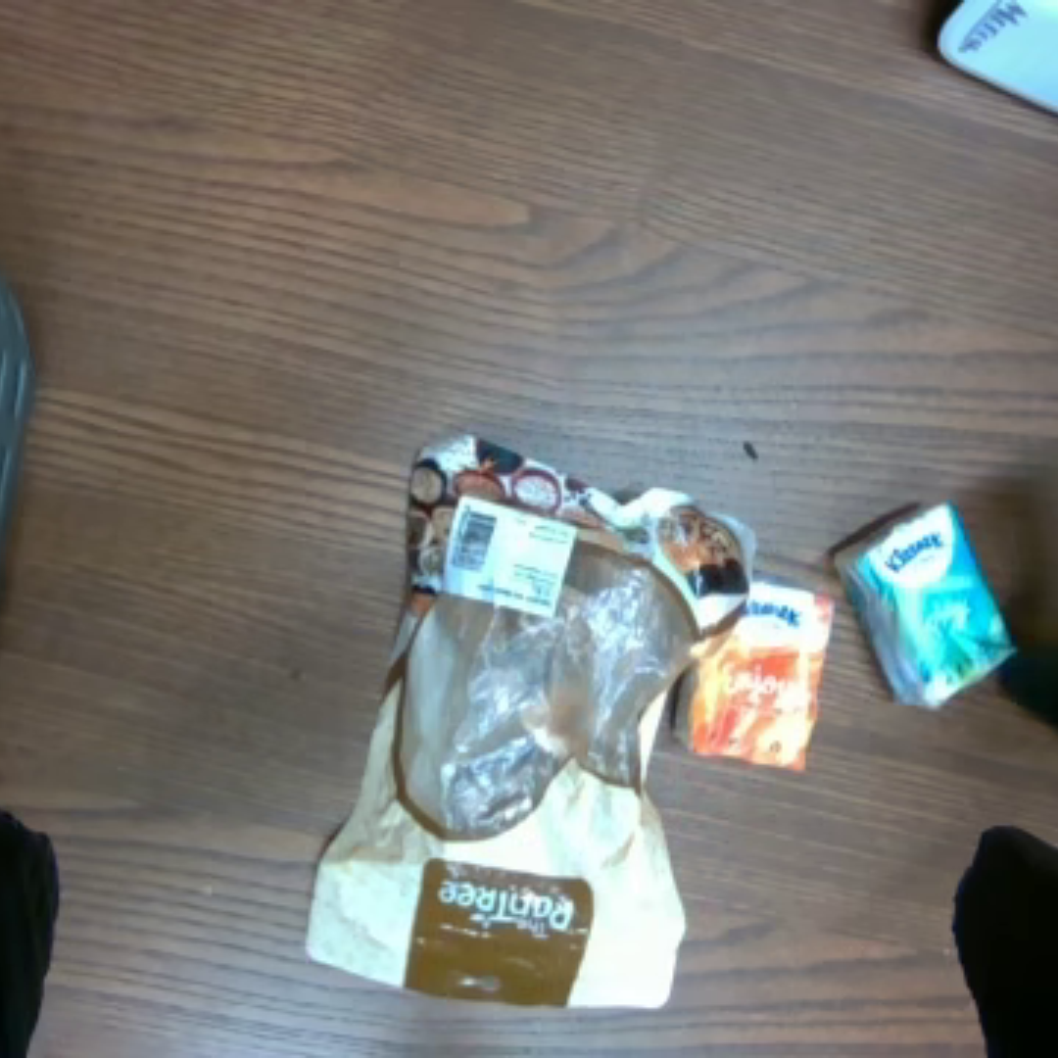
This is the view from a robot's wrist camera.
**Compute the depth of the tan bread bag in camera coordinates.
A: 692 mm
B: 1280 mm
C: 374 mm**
C

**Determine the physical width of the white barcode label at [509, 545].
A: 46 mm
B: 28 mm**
A

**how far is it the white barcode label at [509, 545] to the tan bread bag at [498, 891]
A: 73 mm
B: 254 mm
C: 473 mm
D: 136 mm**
D

